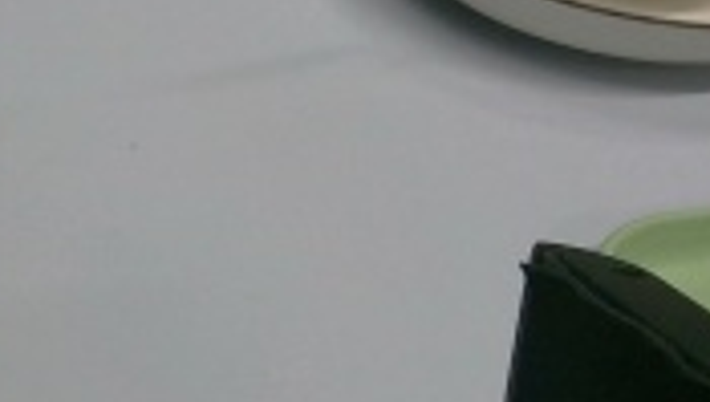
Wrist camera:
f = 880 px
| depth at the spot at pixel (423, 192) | 26.8 centimetres |
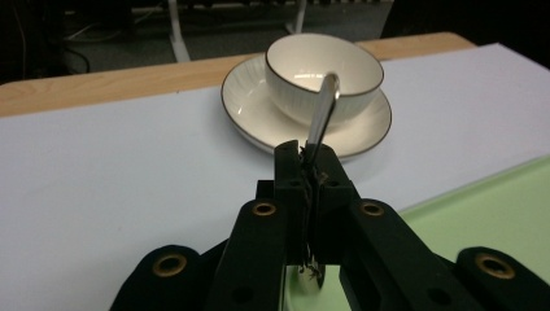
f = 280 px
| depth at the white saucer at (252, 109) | 31.1 centimetres |
